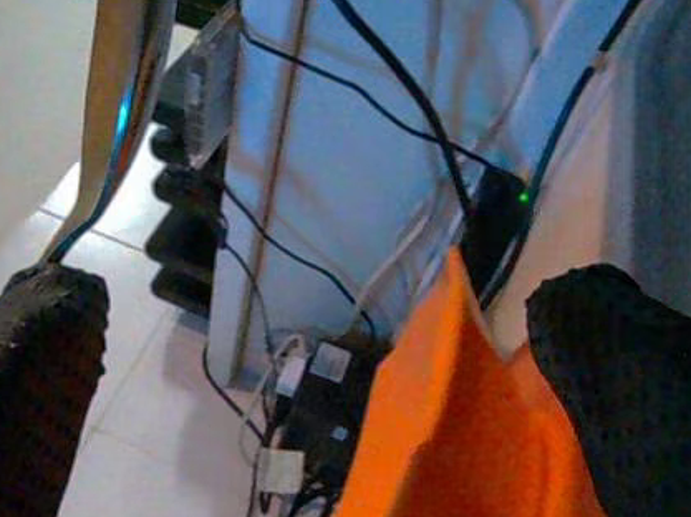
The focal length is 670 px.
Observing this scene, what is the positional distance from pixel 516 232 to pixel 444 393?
27.9cm

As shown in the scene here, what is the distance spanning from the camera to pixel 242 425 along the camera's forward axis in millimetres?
856

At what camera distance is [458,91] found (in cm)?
46.8

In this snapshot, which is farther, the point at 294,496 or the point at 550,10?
the point at 294,496

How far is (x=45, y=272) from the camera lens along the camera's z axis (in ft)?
0.289

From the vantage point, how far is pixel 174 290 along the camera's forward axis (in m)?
0.845

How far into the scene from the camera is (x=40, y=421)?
0.071m

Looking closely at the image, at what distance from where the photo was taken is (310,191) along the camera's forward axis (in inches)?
22.98

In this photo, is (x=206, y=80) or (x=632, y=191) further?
(x=206, y=80)

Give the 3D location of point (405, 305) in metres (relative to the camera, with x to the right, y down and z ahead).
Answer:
(0.057, 0.045, 0.655)

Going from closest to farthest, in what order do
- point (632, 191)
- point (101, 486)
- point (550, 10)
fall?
point (632, 191) → point (550, 10) → point (101, 486)

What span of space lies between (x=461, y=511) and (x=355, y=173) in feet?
1.212

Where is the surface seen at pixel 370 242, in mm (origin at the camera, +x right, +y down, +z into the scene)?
(22, -16, 607)

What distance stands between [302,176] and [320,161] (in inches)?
1.11

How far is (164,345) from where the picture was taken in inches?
35.49

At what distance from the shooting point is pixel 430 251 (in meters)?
0.583

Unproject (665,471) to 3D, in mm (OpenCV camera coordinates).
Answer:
(33, 22, 72)

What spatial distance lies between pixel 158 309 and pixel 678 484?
0.915 meters

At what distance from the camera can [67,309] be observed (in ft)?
0.262

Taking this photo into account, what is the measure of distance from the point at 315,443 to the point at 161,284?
1.016 ft

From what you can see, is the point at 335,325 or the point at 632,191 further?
the point at 335,325

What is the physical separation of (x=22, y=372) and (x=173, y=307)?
89.6 centimetres

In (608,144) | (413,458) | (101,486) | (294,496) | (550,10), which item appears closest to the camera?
(413,458)
